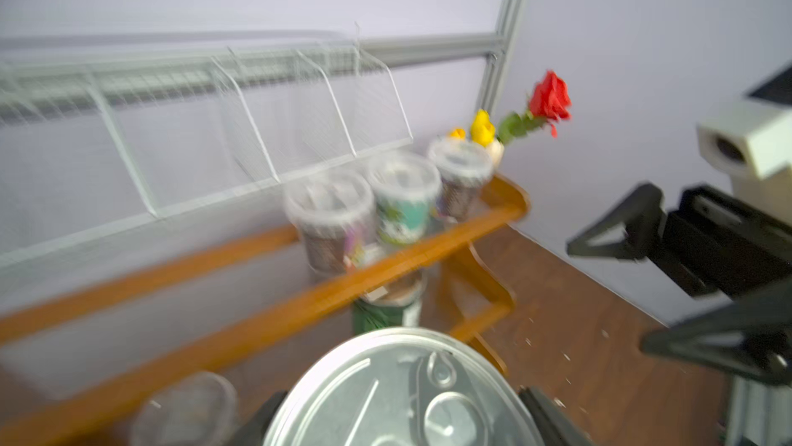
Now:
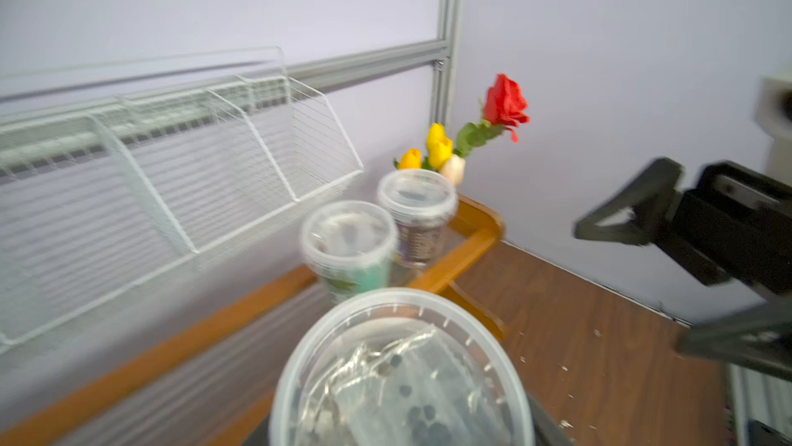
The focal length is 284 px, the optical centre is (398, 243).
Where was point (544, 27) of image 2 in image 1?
[604, 33]
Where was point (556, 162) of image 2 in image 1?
[594, 167]
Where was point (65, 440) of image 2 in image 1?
[192, 280]
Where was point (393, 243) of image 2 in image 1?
[436, 191]
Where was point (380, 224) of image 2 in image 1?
[427, 174]
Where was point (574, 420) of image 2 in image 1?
[567, 401]
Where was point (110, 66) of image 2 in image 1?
[227, 22]
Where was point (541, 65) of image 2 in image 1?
[595, 70]
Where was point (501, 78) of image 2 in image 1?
[549, 74]
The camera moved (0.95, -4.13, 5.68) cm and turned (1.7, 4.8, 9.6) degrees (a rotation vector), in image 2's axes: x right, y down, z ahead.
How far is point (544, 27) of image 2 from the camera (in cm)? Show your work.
Match in image 1: (604, 33)
Lens distortion: small, but non-square pixels can throw off triangulation
Depth by eye ≈ 55.0 cm
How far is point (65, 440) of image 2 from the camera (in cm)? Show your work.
Match in image 1: (192, 280)
Lens distortion: small, but non-square pixels can throw off triangulation
Depth by eye ≈ 16.4 cm
